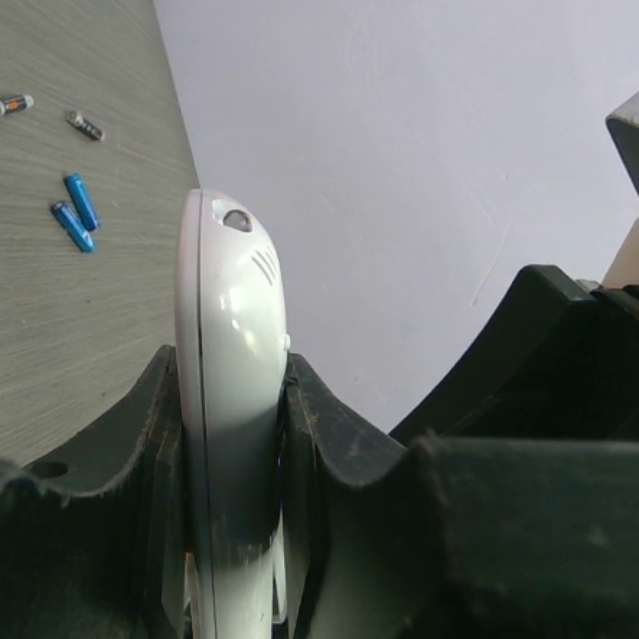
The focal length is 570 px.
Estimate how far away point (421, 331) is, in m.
0.734
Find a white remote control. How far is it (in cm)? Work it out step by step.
Location: (230, 293)
Edges: (182, 413), (279, 413)
Apparent size = 279 − 182 = 97 px
Real size ≈ 1.8 cm
Depth = focal length × real size ÷ apparent size = 570 × 1.8 ÷ 97 = 10.6 cm
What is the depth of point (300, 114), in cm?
75.4
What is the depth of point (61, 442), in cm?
32.6
